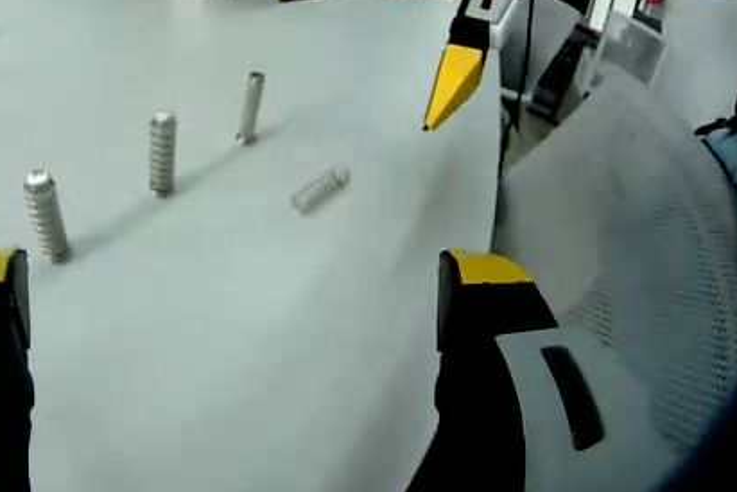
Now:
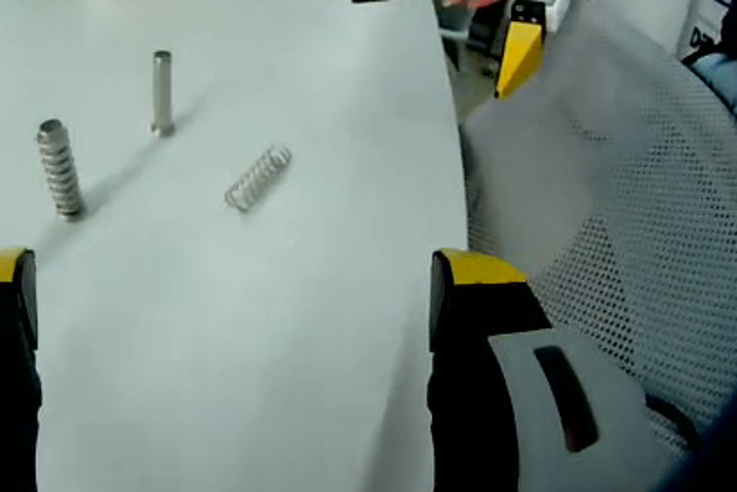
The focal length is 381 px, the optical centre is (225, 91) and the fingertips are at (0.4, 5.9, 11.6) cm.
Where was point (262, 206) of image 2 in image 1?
[321, 214]
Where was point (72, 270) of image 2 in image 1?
[149, 246]
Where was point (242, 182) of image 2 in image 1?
[307, 190]
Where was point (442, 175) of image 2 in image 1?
[475, 214]
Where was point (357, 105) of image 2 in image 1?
[414, 143]
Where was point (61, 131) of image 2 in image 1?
[173, 122]
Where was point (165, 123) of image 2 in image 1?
[249, 133]
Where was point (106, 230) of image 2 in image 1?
[184, 216]
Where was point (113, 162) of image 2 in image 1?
[198, 160]
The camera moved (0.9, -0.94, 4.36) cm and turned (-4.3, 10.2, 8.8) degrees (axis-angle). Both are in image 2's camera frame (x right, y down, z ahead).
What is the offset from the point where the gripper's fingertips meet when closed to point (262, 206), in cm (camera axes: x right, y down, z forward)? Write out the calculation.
Match in image 1: (321, 214)
Lens distortion: small
Corrected for the turn = (321, 214) rotated by (4.3, -10.2, -8.8) degrees = (265, 170)
Shift in y = 170 - 206 = -36 px
Pixels from centre = 170 - 91 = 79 px
Depth = (focal length · move down - pixels from centre · move ahead) / shift = (381 · (-0.94) - 79 · 4.36) / (-36) = (-358.14 - 344.44) / (-36) = -702.58 / (-36) = 19.5 cm
Right of the camera ≈ 2.0 cm
Down from the camera ≈ 6.1 cm
Offset = (right, down, depth) - fingertips = (2.0, 6.1, 19.5) - (0.4, 5.9, 11.6) = (1.6, 0.2, 7.9) cm
Between the fingers? no
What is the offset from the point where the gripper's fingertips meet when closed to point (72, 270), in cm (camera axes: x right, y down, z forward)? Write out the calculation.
Match in image 1: (149, 246)
Lens distortion: too large to triangulate
Estimated depth ≈ 15.7 cm
Right of the camera ≈ -7.3 cm
Down from the camera ≈ 8.5 cm
Offset = (right, down, depth) - fingertips = (-7.3, 8.5, 15.7) - (0.4, 5.9, 11.6) = (-7.7, 2.6, 4.1) cm
Between the fingers? no
